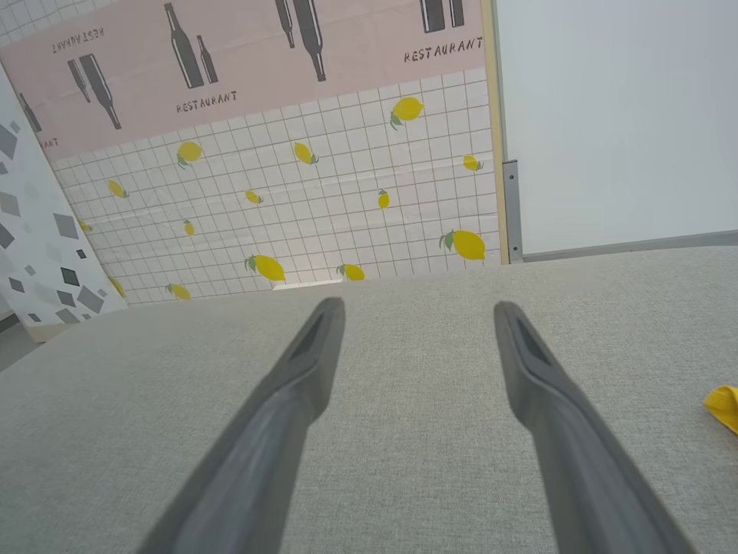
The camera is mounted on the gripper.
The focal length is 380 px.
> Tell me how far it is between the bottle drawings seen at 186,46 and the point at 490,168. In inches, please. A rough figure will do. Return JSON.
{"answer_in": 30}
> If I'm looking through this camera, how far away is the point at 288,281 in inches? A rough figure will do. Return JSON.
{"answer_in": 44}
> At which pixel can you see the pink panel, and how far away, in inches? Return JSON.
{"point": [250, 69], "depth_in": 35}
